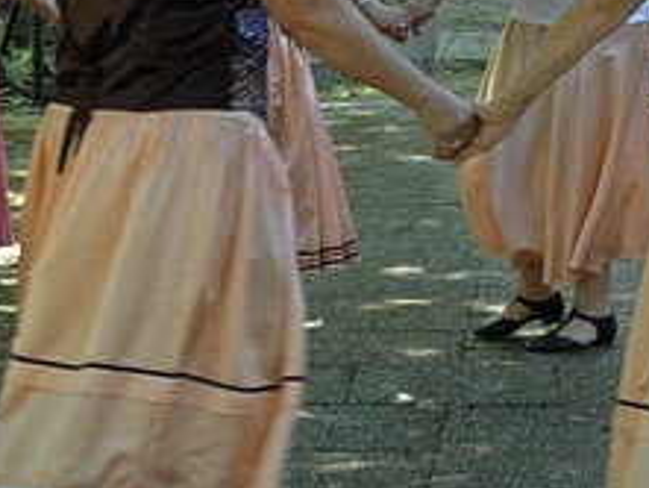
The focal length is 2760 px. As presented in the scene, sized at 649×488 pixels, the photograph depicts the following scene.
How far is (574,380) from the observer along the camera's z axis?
312 inches

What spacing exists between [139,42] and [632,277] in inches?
193

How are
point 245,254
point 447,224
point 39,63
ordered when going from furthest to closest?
point 39,63 > point 447,224 > point 245,254

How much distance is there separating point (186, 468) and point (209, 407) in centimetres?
12

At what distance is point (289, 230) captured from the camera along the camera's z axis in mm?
5075

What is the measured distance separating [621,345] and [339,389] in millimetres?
1040

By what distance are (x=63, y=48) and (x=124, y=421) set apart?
0.73 metres

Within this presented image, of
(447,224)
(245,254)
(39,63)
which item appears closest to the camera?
(245,254)

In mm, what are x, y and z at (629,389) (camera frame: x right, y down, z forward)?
(551, 263, 4966)

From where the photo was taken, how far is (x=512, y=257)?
28.0ft

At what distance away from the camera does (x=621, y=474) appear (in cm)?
494

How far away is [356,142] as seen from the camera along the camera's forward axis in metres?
13.7

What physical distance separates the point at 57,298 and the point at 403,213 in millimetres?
6302

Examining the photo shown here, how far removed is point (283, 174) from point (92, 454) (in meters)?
0.62

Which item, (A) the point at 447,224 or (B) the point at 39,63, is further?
(B) the point at 39,63

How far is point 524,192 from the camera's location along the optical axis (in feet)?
27.8

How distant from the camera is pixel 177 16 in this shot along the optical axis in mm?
4958

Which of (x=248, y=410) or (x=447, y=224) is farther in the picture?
(x=447, y=224)

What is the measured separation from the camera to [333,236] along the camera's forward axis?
7963mm

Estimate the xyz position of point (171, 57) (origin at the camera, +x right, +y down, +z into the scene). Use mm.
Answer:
(-274, -336, 4977)

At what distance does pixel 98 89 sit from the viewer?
5070mm

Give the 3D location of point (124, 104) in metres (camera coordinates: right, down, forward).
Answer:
(-0.36, -0.25, 5.02)
